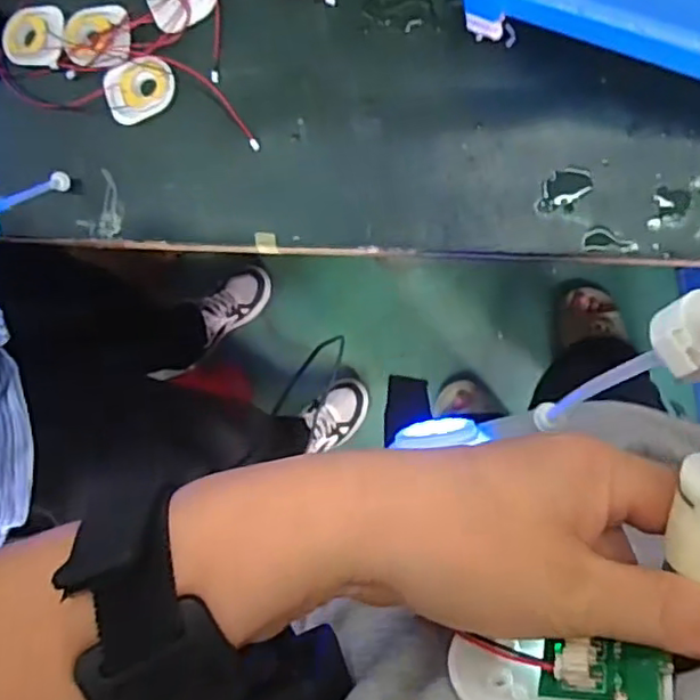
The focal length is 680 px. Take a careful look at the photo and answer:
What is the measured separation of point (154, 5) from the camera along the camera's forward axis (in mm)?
550

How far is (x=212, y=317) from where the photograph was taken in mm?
1280

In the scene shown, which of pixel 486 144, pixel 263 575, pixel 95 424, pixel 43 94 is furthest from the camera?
pixel 95 424

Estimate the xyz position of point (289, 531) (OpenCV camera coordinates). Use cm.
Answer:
(-1.5, 4.6, 17.9)

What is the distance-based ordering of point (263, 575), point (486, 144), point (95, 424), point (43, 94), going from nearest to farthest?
1. point (263, 575)
2. point (486, 144)
3. point (43, 94)
4. point (95, 424)

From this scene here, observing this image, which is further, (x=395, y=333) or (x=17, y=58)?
(x=395, y=333)

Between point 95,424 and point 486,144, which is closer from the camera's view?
point 486,144

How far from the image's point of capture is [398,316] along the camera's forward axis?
4.323 ft

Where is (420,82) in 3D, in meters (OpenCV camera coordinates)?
(0.055, -0.210, 0.520)

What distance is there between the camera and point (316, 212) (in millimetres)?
540

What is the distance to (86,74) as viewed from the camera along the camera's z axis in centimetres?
56.6

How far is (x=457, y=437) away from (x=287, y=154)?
28.3cm

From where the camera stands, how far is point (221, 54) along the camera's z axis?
0.55m

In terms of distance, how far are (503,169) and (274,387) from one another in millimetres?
911

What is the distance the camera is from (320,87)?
534 mm

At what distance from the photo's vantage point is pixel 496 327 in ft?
4.35

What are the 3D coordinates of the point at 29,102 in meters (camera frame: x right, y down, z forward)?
(-0.271, -0.210, 0.577)

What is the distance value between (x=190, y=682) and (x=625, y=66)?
0.49 metres

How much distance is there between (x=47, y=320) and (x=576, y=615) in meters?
0.74

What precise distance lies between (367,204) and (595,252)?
0.585 feet

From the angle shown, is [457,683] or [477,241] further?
[477,241]

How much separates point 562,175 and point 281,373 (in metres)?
0.92

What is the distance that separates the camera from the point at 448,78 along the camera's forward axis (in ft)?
1.69
